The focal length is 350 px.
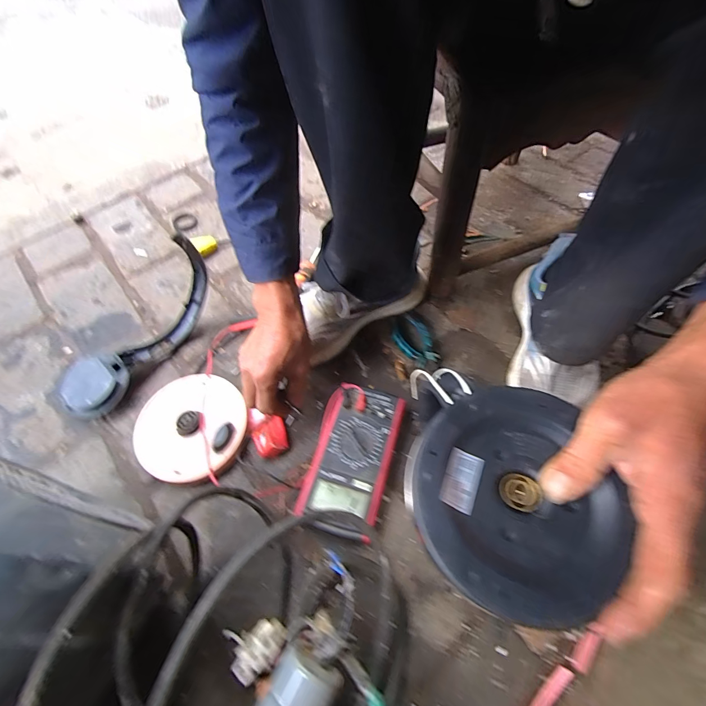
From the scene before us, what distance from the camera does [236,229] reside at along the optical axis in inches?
14.68

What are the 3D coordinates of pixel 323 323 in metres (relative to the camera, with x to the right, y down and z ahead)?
(-0.042, -0.042, 0.496)

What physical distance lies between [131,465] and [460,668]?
1.472ft

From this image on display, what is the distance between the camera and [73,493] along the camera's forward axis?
40.1cm

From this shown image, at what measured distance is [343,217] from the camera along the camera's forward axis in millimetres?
302

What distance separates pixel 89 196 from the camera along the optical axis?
789mm

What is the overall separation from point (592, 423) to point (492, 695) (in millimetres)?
305

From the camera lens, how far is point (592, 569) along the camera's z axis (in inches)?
8.45

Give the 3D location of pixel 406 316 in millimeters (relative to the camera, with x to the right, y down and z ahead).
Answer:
(86, -59, 560)

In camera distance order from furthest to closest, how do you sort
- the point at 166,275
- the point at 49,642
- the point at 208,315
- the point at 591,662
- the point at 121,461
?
the point at 166,275, the point at 208,315, the point at 121,461, the point at 591,662, the point at 49,642

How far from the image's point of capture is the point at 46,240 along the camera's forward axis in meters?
0.722

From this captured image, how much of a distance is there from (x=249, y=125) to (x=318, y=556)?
453 mm

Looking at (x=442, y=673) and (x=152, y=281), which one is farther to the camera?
(x=152, y=281)

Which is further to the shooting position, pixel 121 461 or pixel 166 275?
pixel 166 275

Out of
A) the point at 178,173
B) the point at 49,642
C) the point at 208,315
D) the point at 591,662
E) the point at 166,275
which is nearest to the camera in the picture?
the point at 49,642

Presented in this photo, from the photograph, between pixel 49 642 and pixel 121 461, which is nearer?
pixel 49 642

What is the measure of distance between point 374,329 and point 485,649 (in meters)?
0.412

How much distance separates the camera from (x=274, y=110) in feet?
1.094

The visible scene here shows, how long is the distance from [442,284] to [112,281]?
59.3 centimetres

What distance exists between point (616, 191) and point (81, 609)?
1.574 feet

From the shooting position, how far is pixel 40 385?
0.540 meters

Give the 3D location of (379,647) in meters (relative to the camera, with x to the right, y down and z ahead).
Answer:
(0.025, 0.277, 0.329)

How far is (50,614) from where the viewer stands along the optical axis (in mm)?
219
